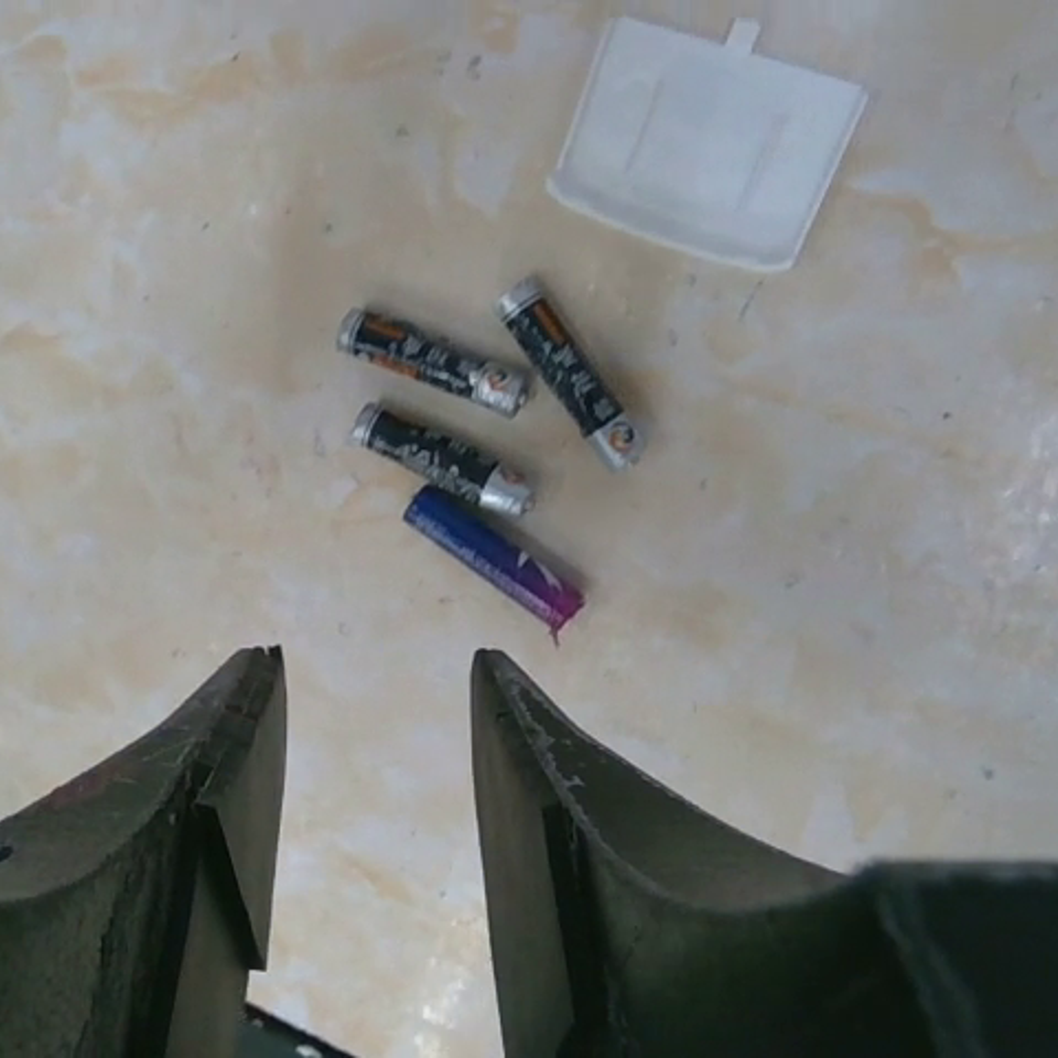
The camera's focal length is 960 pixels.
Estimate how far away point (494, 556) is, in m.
0.21
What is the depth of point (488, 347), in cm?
20.5
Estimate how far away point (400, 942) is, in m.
0.26
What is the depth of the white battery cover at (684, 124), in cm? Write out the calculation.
True span ≈ 4.9 cm
Edges: (585, 87), (831, 179)
Span in pixels = sqrt((831 - 585)^2 + (179 - 87)^2) = 263 px
Distance from the camera = focal length * true span / span in pixels = 960 * 4.9 / 263 = 17.9 cm
